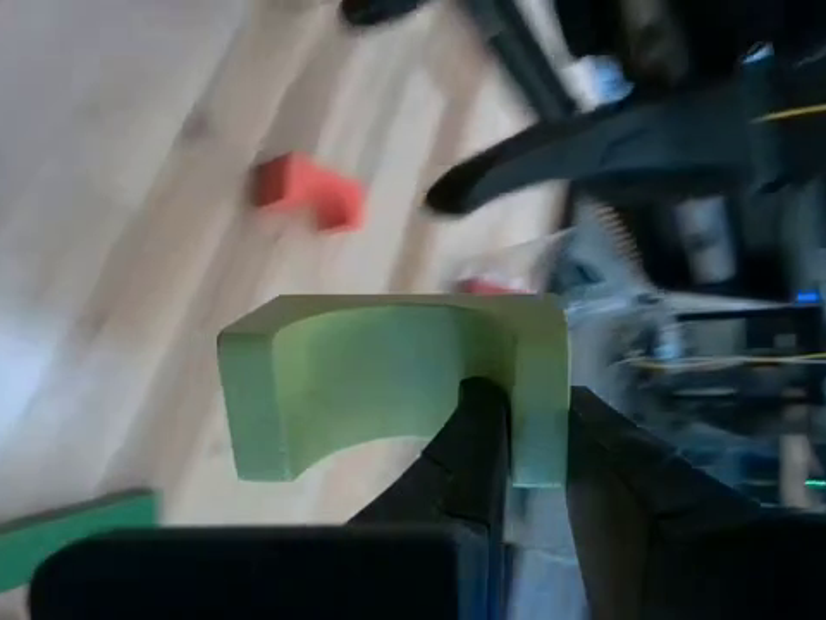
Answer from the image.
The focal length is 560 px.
If a depth map placed the red arch at the distance where the light green arch block @ (382, 383) really is, would the mapped distance for the red arch be too low or too high?
(A) too high (B) too low
(B)
If you ran a tape measure from the lens to each object, which of the red arch or the light green arch block @ (382, 383) would give the smaller reading?
(A) the light green arch block (B) the red arch
(A)
